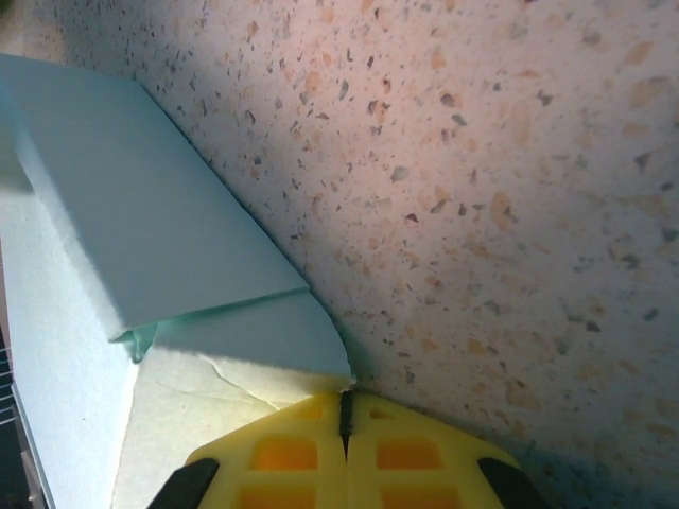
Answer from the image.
Operator: which is nearer, point (432,471) or point (334,260)
Tell me briefly.
Robot: I'd say point (432,471).
Operator: What's the depth to point (448,198)? Use centimetres. Tell me briefly.
Robot: 6.9 centimeters from the camera.
Operator: Camera-to-point (255,332) range? Use centimetres. Tell me briefly.
Robot: Estimated at 8.0 centimeters.
Operator: Range to point (96,374)? Use centimetres. Tell me briefly.
Robot: 8.7 centimeters, roughly.
Operator: How much distance separates the camera from point (601,484)? Use centimetres. Tell me briefly.
Robot: Looks like 6.0 centimeters.
